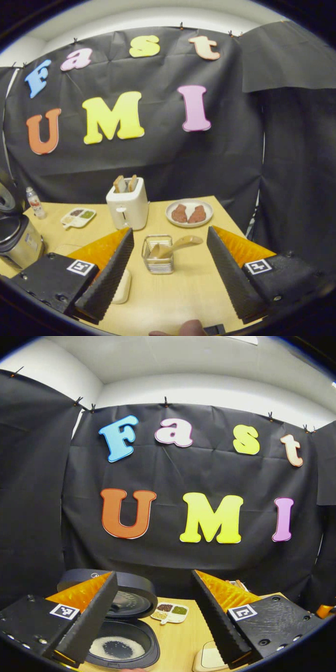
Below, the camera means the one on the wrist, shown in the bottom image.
[INFO] point 177,414 z-depth: 84.4cm
[INFO] point 226,457 z-depth: 81.1cm
[INFO] point 111,535 z-depth: 80.1cm
[INFO] point 185,465 z-depth: 82.7cm
[INFO] point 83,456 z-depth: 82.8cm
[INFO] point 75,564 z-depth: 78.6cm
[INFO] point 149,490 range from camera: 82.3cm
